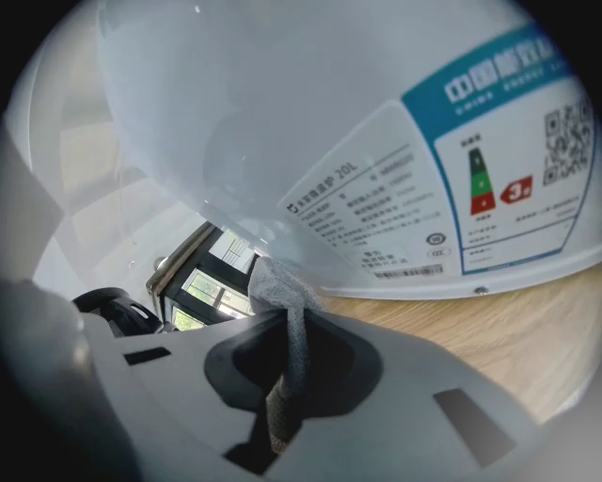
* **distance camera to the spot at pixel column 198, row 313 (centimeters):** 28.9
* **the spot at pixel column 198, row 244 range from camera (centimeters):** 40.2
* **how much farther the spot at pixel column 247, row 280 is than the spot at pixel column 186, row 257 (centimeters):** 11.9
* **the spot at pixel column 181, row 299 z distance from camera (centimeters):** 27.5
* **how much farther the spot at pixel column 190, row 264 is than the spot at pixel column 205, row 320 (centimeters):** 4.9
